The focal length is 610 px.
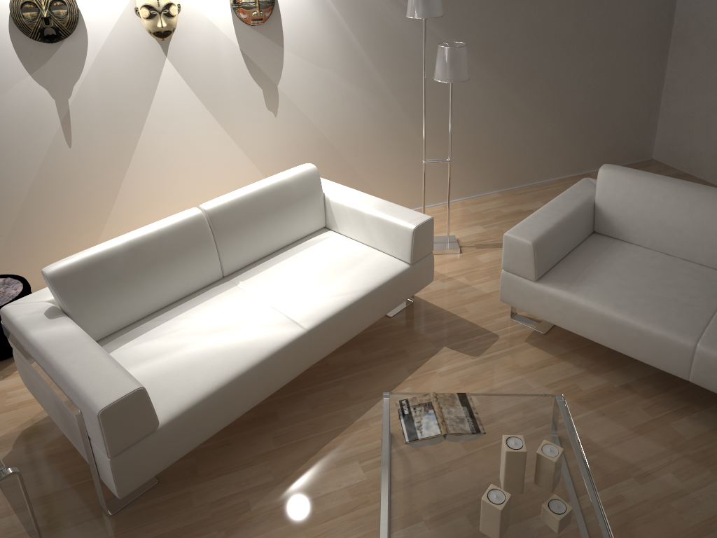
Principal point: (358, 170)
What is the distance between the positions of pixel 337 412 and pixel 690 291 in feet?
5.40

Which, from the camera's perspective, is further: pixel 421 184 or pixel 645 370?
pixel 421 184

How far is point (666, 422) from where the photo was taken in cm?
255

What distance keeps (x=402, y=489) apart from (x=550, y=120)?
328 cm

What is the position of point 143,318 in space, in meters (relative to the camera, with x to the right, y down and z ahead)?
(-0.94, 0.65, 2.69)

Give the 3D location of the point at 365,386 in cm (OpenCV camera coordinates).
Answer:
(3, 99, 281)

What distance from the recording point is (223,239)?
294cm

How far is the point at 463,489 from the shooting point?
2.00 meters

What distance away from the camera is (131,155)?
3.58 metres

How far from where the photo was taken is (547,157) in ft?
15.7

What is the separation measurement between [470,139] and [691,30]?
191cm

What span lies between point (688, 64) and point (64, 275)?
4525 mm

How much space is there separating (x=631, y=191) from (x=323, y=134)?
187 centimetres

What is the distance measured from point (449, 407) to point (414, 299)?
1.17m

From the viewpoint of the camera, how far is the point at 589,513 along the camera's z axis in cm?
191

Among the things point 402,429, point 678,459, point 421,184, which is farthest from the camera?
point 421,184

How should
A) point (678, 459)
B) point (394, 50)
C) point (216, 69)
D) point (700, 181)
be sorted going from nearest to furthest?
point (678, 459) → point (216, 69) → point (394, 50) → point (700, 181)

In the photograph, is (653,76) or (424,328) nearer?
(424,328)

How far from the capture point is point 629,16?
459cm

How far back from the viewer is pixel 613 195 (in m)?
3.15

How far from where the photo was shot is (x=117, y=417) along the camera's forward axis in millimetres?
1981

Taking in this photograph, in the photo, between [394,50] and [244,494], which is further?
[394,50]

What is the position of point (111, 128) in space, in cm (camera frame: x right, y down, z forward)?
(-140, -24, 348)
